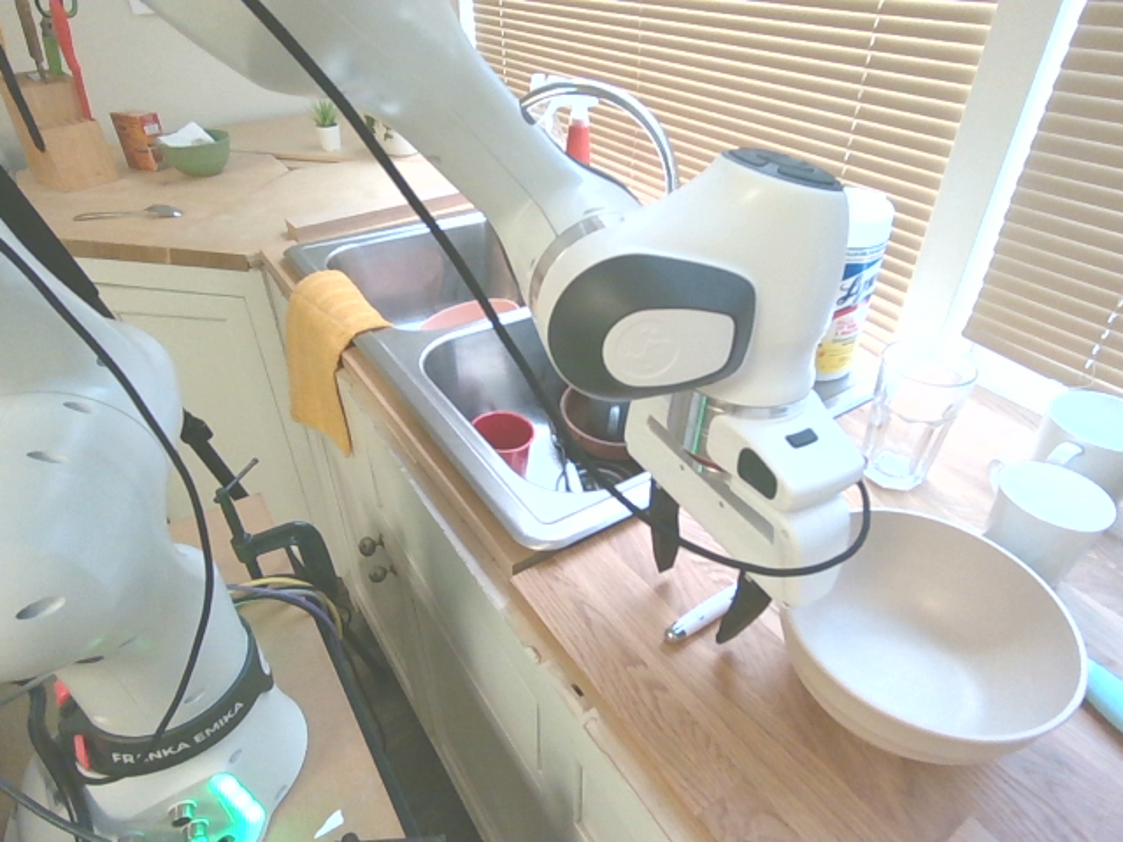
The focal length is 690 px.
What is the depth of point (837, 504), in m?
0.41
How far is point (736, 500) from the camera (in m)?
0.46
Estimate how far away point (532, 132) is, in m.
0.40
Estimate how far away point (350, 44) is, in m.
0.27
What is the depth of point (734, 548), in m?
0.47
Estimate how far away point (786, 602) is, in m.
0.43
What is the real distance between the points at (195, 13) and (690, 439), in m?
0.33
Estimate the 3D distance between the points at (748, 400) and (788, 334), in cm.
4.6
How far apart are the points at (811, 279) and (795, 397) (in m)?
0.07
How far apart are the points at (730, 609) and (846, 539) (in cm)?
11.6
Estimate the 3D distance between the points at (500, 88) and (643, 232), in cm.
12.2
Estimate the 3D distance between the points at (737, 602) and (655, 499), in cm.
10.7
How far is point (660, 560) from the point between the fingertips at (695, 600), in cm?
4.3
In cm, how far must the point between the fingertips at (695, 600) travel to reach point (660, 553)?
4.7
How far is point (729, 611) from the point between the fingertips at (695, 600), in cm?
6.1
